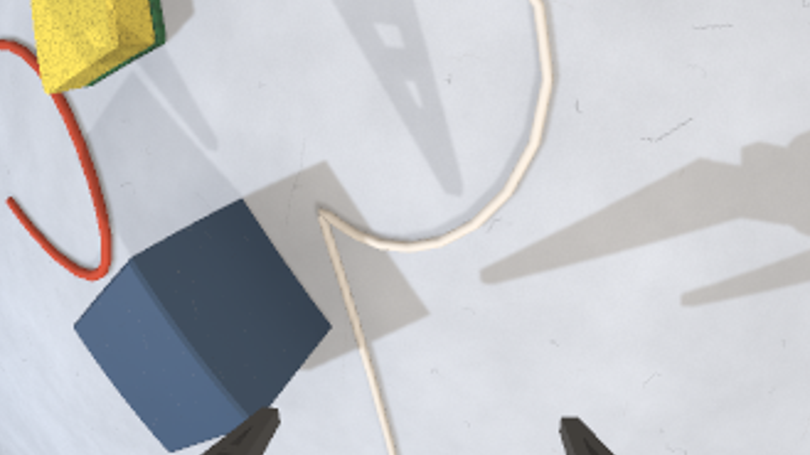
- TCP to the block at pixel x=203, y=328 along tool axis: 18 mm
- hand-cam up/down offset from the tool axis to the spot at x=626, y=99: up: 81 mm
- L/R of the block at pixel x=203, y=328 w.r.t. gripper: left
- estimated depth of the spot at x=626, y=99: 131 mm
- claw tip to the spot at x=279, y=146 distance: 105 mm
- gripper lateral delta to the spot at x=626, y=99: right: 60 mm
